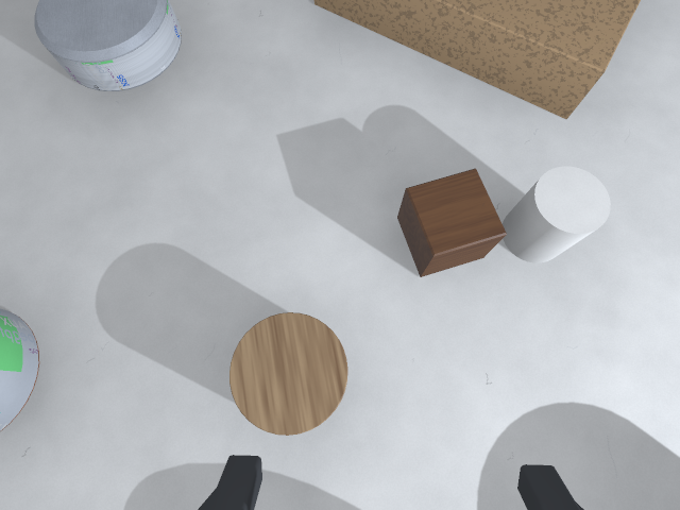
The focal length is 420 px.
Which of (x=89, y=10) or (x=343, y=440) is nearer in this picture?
(x=343, y=440)

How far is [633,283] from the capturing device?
0.802 ft

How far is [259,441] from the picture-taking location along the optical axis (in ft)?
0.719

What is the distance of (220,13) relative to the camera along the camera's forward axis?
0.313 meters

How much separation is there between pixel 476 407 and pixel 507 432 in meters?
0.019

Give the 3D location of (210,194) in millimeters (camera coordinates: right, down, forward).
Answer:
(-81, -38, 265)

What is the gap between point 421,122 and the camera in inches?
11.05

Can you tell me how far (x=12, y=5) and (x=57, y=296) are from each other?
0.782ft

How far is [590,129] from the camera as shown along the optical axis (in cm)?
27.8

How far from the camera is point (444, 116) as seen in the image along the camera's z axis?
282 millimetres

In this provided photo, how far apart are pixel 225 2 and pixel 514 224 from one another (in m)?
0.264

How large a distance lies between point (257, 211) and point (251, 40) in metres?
0.135

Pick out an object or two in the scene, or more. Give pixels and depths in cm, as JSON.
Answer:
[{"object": "block", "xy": [448, 222], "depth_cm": 21.5}, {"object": "cylinder", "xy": [288, 373], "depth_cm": 19.1}, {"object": "can", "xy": [109, 39], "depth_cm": 26.1}]

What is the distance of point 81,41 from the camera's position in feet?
0.855

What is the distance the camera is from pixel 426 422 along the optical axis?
221 mm

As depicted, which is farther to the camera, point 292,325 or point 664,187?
point 664,187

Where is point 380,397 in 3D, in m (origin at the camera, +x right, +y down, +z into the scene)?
(0.022, 0.076, 0.226)

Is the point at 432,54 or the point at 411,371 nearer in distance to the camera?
the point at 411,371
